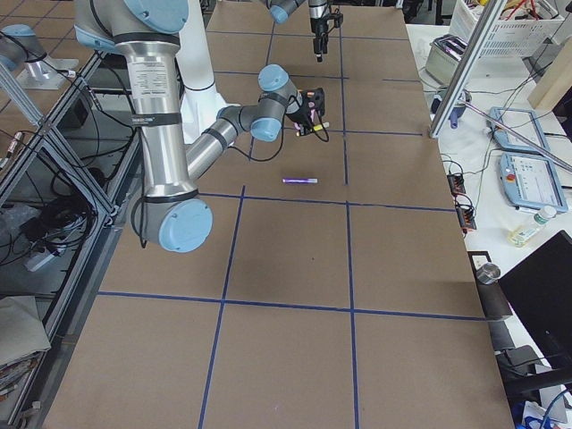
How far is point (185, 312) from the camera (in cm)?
100.4
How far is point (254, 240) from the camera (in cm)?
115.0
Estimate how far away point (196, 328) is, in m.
0.978
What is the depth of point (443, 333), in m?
0.968
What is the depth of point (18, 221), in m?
2.003
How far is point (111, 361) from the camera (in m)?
0.929
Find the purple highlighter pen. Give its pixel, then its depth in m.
(287, 180), 1.297 m
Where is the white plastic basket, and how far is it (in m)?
(520, 27), 1.836 m
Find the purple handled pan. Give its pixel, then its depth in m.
(458, 112), 1.615 m
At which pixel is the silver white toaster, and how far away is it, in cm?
(445, 53), 175.0 cm
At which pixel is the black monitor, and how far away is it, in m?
(540, 287), 0.852 m
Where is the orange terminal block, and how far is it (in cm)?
(465, 214), 128.8 cm
